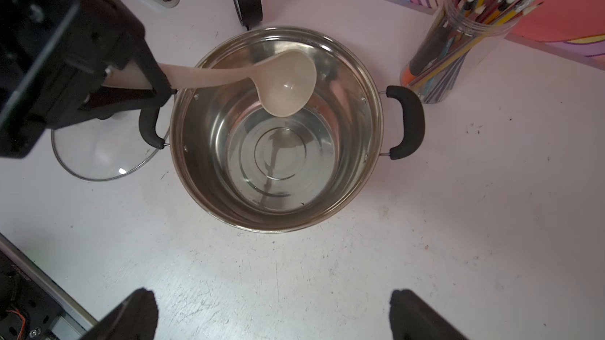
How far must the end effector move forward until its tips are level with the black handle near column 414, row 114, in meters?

Around 0.212 metres forward.

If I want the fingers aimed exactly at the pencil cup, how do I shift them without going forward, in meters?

Translate 0.225 metres to the right and 0.082 metres up.

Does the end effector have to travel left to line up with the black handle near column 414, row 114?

no

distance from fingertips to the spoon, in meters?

That's about 0.315 metres.

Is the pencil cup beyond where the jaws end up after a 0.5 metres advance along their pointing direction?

no

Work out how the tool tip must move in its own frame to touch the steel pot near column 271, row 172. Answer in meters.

Using the gripper's own axes, the move from the fingertips to the steel pot near column 271, row 172 is 0.013 metres to the left, 0.106 metres down and 0.301 metres forward.

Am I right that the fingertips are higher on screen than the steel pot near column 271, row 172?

No.

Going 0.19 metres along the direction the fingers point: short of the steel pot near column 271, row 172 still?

yes

